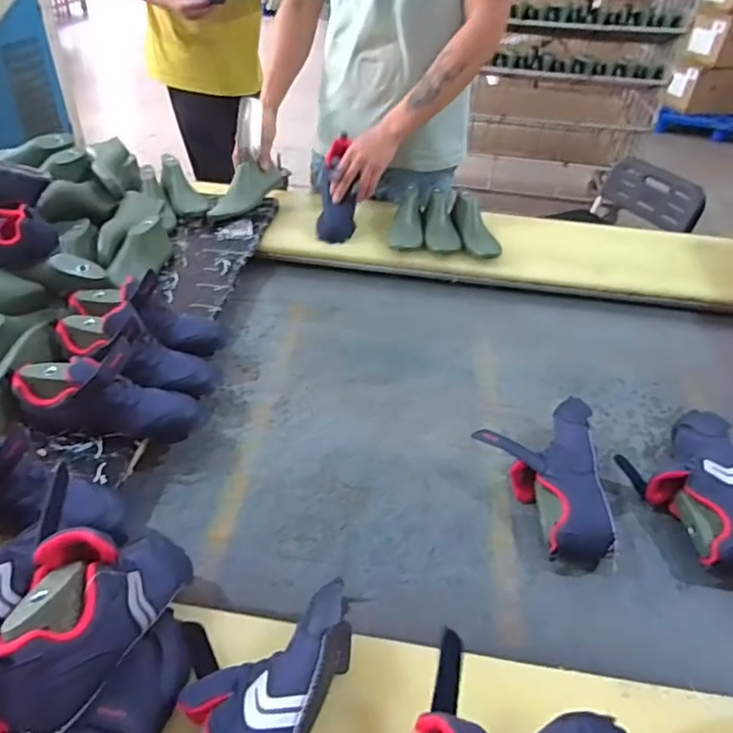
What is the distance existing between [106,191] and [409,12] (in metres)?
0.69

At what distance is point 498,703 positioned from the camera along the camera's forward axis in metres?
0.53

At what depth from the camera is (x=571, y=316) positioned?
1.11 meters

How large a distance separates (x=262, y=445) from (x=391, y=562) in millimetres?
255

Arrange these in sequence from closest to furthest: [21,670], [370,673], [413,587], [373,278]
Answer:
[21,670] → [370,673] → [413,587] → [373,278]

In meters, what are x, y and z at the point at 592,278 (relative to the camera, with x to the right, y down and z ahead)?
(0.470, -0.184, 1.178)

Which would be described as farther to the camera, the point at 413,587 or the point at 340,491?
the point at 340,491

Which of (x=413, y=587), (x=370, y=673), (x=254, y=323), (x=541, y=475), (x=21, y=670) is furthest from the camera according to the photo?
(x=254, y=323)

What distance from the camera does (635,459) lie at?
0.85 m

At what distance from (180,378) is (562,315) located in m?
0.73

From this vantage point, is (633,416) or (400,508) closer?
(400,508)

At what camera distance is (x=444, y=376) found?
0.97m

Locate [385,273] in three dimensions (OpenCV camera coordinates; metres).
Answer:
(0.040, -0.200, 1.203)

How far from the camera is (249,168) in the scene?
48.69 inches

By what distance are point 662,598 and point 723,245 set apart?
88.8cm

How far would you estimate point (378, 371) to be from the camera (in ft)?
3.17

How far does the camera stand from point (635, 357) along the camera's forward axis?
3.346ft

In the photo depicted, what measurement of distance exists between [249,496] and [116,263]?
523 mm

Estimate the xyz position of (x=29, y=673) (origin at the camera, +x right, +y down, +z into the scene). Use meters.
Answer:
(-0.233, 0.212, 0.388)

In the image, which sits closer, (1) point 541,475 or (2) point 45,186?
(1) point 541,475

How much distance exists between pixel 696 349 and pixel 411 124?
2.329ft

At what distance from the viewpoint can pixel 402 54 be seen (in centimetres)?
114.0

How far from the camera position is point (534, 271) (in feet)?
3.91
